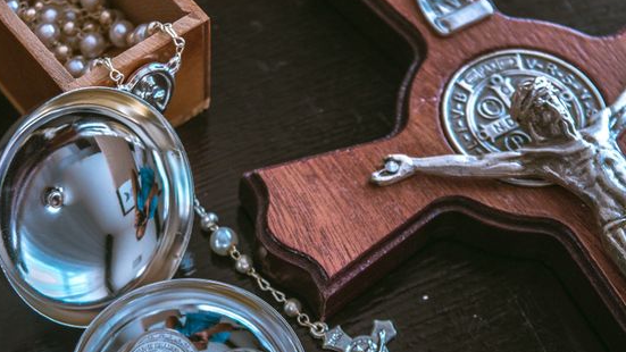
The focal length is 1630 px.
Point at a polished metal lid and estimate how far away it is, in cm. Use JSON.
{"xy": [89, 201], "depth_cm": 42.6}
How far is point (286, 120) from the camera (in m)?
0.470
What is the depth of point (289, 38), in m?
0.487
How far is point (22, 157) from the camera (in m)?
0.417
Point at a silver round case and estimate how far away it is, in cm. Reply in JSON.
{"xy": [183, 318], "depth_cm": 42.8}
